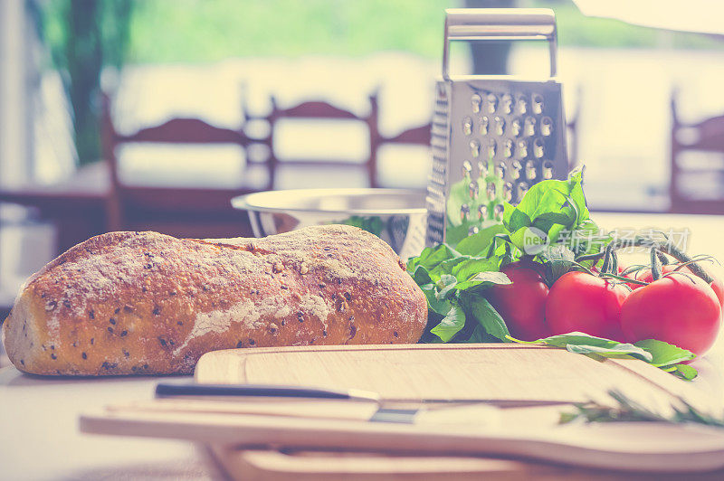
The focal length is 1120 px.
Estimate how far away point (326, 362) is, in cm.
71.7
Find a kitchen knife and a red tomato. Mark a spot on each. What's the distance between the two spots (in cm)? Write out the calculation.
Kitchen knife: at (329, 410), depth ≈ 60.6 cm
Red tomato: at (585, 306), depth ≈ 76.6 cm
Offset across the image ≈ 17.7 cm
Depth offset = 76.6 - 60.6 = 16.0 cm
Total distance = √(offset across the image² + depth offset²) = √(17.7² + 16.0²) = 23.9 cm
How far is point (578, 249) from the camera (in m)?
0.813
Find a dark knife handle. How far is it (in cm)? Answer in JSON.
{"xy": [259, 392], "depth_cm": 62.4}
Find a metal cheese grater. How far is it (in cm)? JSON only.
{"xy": [491, 127], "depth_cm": 96.3}
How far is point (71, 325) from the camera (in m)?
0.713
